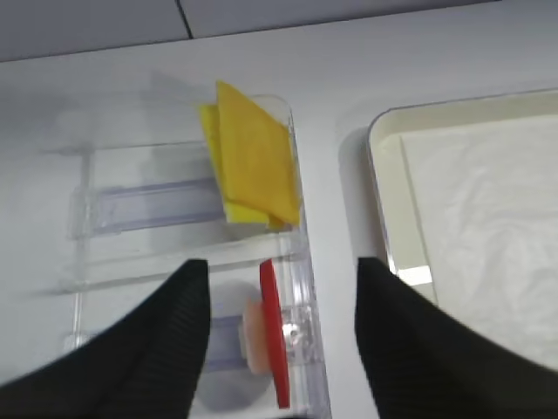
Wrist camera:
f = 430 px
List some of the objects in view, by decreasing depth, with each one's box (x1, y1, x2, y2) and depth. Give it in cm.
- clear plastic organizer: [59, 138, 330, 419]; 34.7 cm
- white tray: [369, 91, 558, 369]; 33.4 cm
- yellow sponge: [217, 81, 300, 225]; 29.1 cm
- red plastic object: [260, 259, 290, 409]; 24.7 cm

